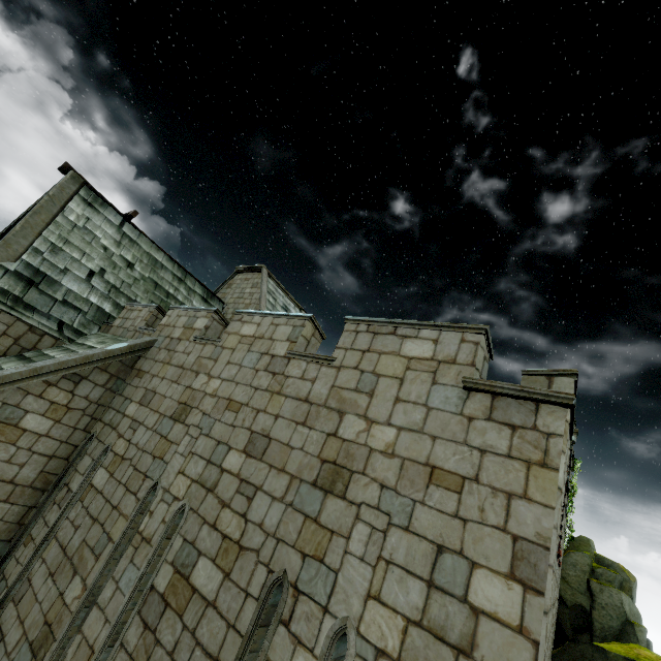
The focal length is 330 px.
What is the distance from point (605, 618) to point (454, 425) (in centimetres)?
1514

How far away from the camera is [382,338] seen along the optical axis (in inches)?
209

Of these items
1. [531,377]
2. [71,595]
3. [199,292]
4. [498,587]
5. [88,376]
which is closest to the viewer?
[498,587]

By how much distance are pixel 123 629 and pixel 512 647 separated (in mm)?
5064

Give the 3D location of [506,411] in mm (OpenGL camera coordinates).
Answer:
(2046, -942, -3840)

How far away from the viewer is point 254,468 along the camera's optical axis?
5125 millimetres

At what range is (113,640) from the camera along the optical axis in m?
4.74

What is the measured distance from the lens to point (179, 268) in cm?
1669

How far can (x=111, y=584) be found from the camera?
5227mm

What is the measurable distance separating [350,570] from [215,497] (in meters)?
2.51

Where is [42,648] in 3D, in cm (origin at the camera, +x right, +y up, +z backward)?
(-450, -497, -517)

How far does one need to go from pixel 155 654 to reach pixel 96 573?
2027mm

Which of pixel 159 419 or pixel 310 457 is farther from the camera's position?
pixel 159 419

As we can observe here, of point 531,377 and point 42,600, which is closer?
point 531,377

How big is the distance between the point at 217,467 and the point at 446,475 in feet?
12.1

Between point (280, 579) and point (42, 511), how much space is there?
651 cm

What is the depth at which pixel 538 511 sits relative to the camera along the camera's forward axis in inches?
126

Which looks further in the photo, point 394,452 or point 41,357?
point 41,357

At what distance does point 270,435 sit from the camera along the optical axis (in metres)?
5.34

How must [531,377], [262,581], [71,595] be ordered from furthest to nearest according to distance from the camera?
[71,595] → [531,377] → [262,581]

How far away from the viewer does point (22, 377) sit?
695 cm

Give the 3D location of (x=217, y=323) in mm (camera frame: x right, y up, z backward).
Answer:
(-2922, 173, -8539)

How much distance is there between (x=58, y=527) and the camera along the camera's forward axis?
6625 mm
